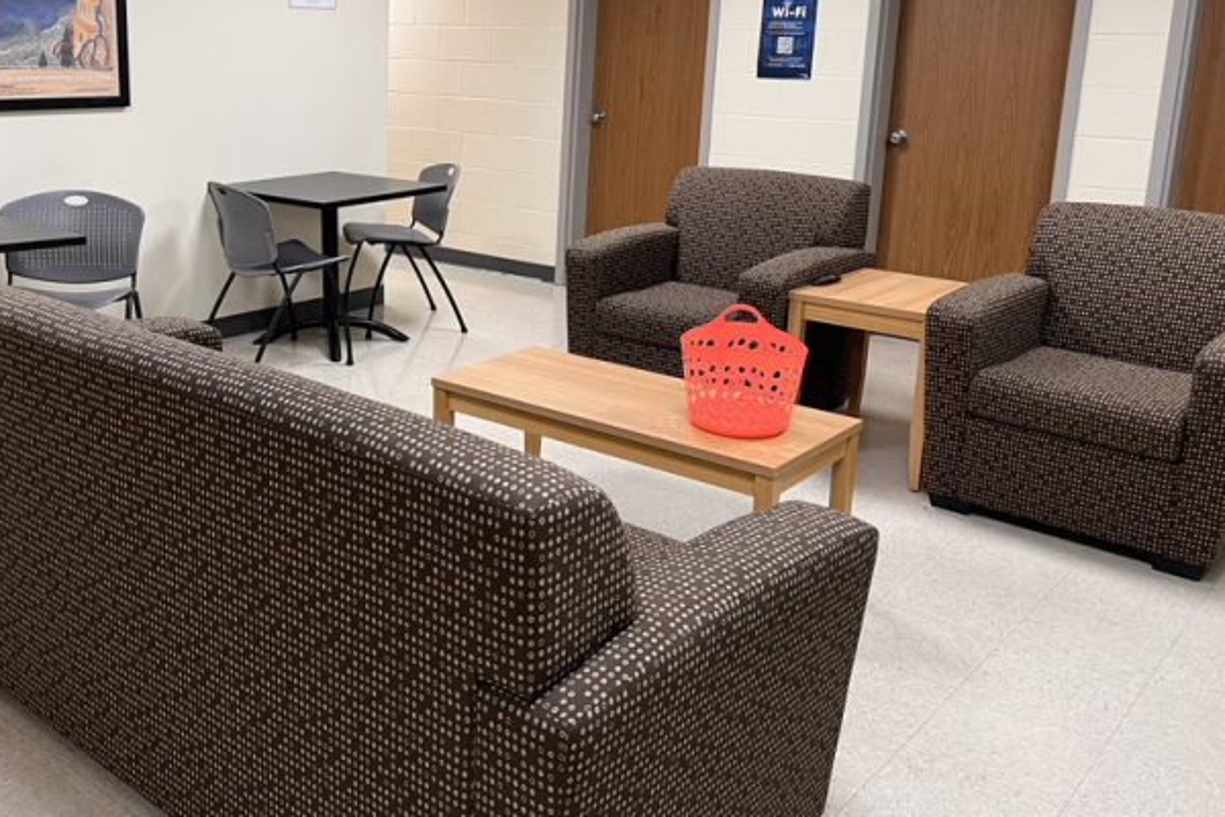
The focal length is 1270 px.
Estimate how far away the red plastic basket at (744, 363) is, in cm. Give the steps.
Opposite edges: (741, 303), (741, 439)
True size ≈ 32.1 cm
Apparent size = 439 − 303 = 136 px
Depth = focal length × true size ÷ apparent size = 1270 × 32.1 ÷ 136 = 299.8 cm
